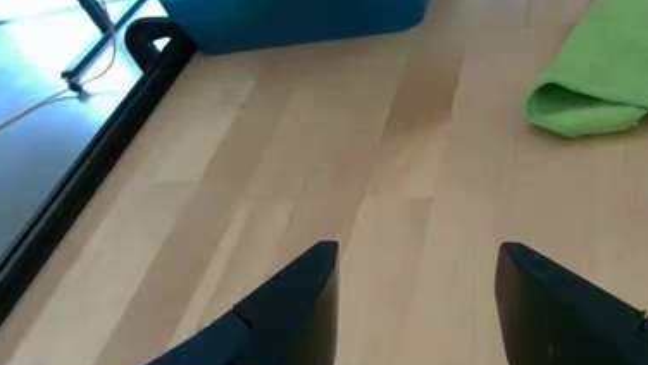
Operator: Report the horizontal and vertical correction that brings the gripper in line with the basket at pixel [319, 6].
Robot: It needs 5.8 centimeters left and 2.9 centimeters up.
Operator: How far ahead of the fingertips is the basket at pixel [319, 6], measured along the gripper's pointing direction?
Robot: I'd say 40.5 centimeters.
